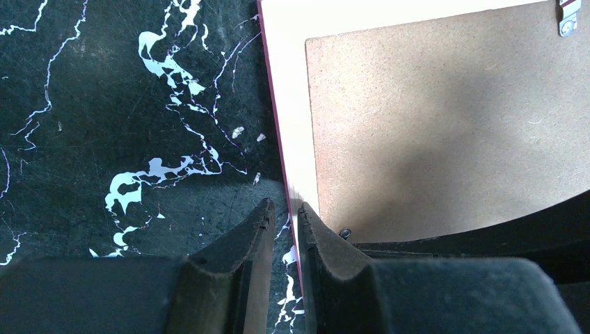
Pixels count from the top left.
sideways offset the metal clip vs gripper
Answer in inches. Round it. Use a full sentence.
To be in line with the metal clip, the fingertips should slide 5 inches right.

